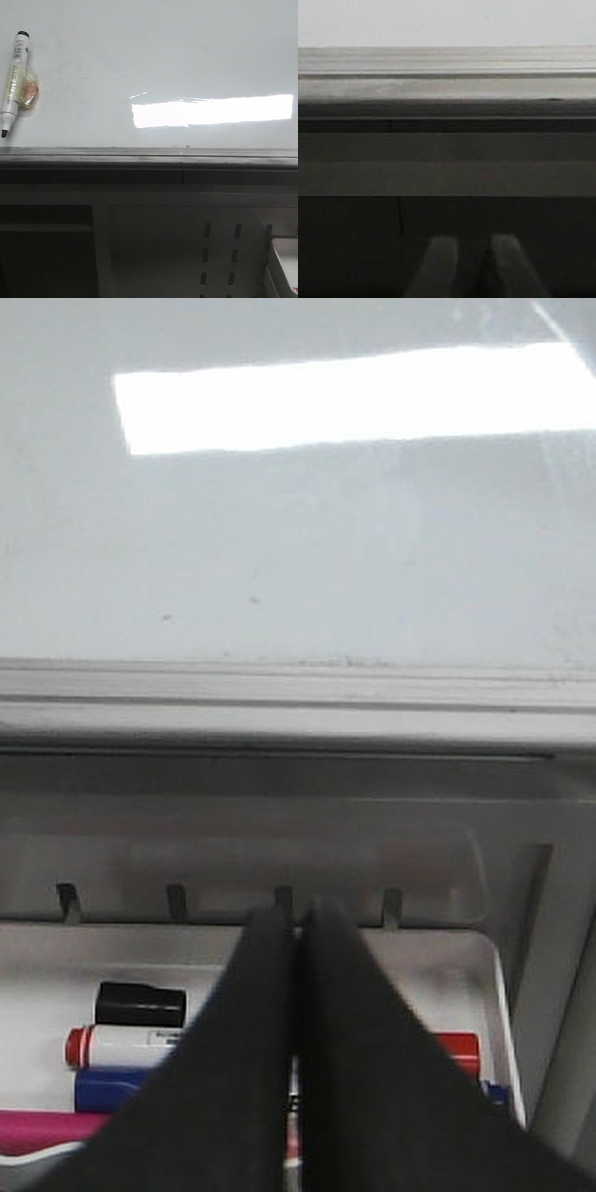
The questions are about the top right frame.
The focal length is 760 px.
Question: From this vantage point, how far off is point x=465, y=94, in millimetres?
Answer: 236 millimetres

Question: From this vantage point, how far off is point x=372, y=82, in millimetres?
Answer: 243 millimetres

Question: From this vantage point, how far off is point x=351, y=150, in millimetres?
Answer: 247 millimetres

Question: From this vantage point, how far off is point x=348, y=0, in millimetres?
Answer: 249 millimetres

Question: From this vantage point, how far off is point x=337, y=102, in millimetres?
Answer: 239 millimetres

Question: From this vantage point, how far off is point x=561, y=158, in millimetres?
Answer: 238 millimetres

